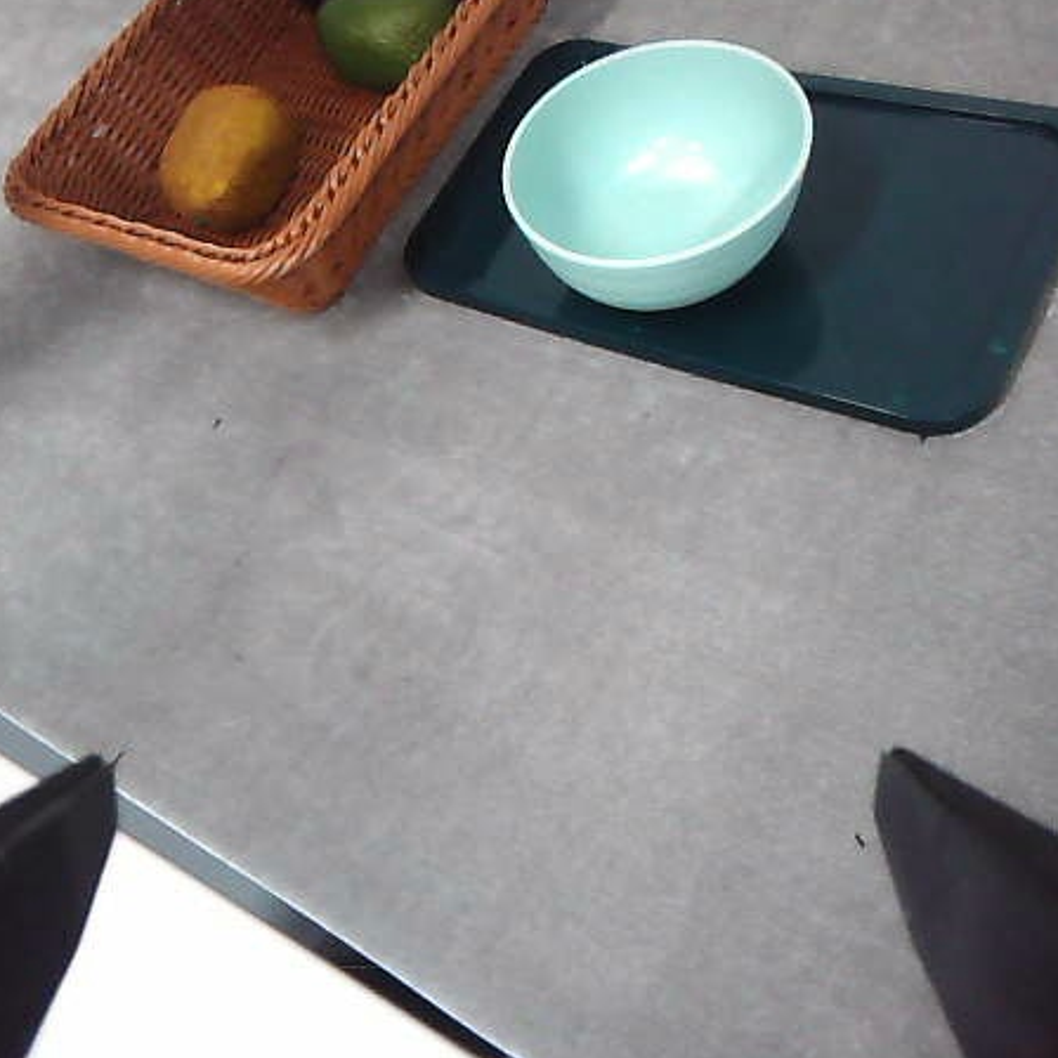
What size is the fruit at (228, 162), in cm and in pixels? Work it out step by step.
Actual size: about 6.9 cm
Edge pixels: (199, 221), (263, 93)
Size in the image = sqrt((263 - 199)^2 + (221 - 93)^2) = 143 px
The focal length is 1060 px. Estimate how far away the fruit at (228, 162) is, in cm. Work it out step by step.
Depth = focal length * actual size / size in the image = 1060 * 6.9 / 143 = 51.1 cm
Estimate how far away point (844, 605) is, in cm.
36.8
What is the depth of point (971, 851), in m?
0.101
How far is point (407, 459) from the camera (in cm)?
44.8
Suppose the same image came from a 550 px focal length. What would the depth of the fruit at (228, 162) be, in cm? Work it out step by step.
Depth = focal length * actual size / size in the image = 550 * 6.9 / 143 = 26.5 cm
